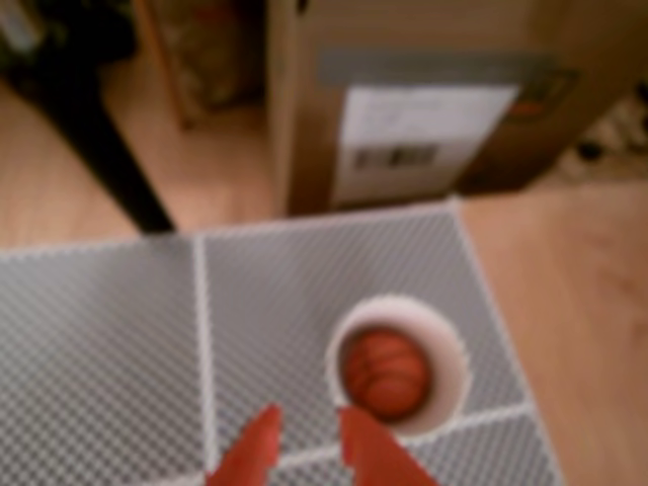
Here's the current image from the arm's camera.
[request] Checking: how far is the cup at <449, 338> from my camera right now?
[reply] Maybe 23.9 centimeters.
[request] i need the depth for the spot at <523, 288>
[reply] Maybe 36.8 centimeters.
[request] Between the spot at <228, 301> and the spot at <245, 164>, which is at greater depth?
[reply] The spot at <245, 164> is the more distant one.
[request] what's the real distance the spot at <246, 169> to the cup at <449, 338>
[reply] It comes to 77.8 centimeters.
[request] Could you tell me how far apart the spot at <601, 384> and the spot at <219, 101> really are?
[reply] Around 99.7 centimeters.
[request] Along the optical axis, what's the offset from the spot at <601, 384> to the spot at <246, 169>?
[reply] The gap is 57.1 centimeters.
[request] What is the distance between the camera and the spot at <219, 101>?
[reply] 97.1 centimeters from the camera.
